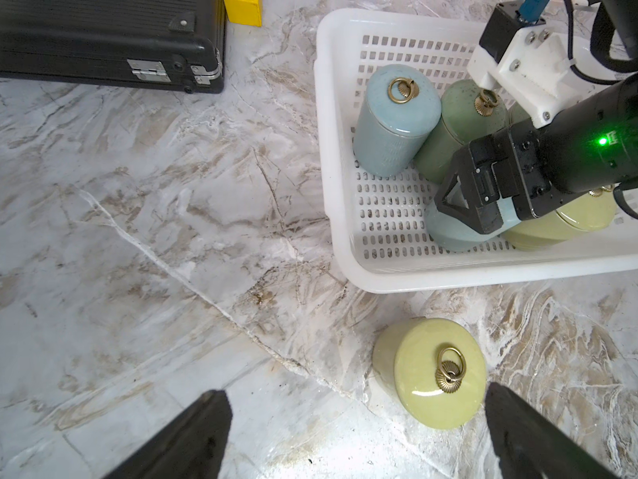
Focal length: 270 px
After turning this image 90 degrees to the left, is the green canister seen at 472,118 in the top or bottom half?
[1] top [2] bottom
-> [1]
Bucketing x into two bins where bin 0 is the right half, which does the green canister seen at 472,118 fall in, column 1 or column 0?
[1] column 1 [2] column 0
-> [2]
